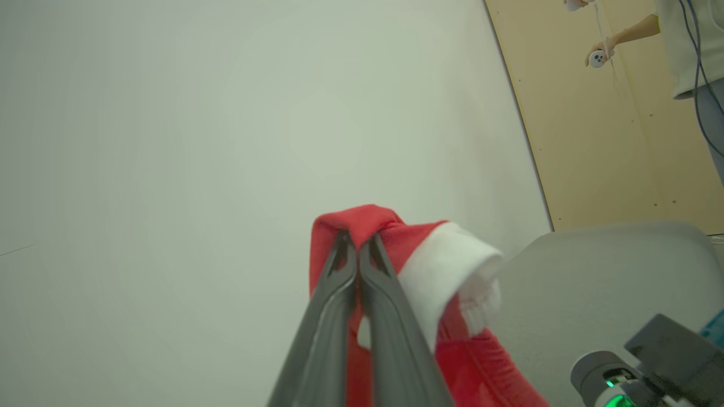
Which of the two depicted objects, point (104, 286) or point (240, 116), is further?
point (240, 116)

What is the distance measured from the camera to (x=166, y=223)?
622mm

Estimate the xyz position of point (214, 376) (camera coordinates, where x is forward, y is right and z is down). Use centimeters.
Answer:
(62.6, -34.6, 37.6)

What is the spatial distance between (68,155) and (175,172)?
0.194 metres

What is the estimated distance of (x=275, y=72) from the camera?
731mm

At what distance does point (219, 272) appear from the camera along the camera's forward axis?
0.666m

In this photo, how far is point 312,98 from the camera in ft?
2.456

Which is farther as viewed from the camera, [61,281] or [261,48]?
[261,48]

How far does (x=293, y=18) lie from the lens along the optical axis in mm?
724

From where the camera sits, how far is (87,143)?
0.539m

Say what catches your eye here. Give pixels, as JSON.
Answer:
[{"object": "person", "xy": [678, 45]}]

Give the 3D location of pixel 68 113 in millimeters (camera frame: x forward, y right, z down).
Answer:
(515, -594, -209)

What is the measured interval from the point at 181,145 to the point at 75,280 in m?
0.360

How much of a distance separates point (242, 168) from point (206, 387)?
21.04 inches

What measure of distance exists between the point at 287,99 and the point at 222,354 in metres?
0.665

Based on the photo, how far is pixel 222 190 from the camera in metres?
0.689

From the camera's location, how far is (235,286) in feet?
2.225
